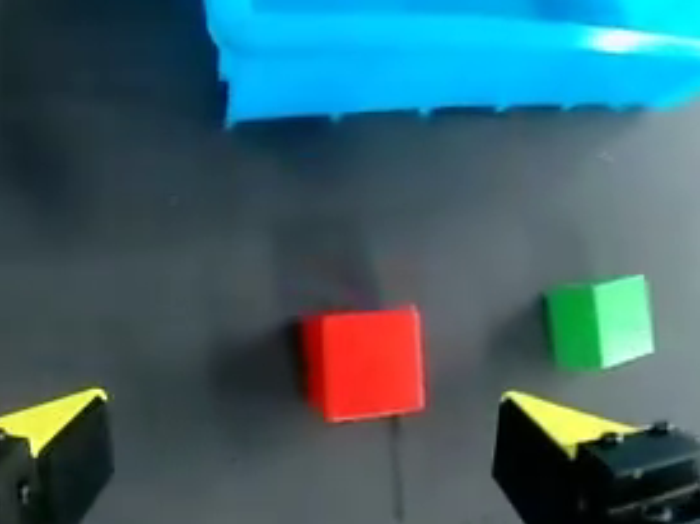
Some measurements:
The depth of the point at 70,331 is 16 centimeters.
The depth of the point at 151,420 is 16 centimeters.
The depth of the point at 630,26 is 23 centimeters.
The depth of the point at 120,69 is 17 centimeters.
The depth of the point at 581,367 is 19 centimeters.
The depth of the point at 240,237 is 18 centimeters.
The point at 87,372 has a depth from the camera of 16 centimeters.
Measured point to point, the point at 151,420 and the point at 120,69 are 12 centimeters apart.
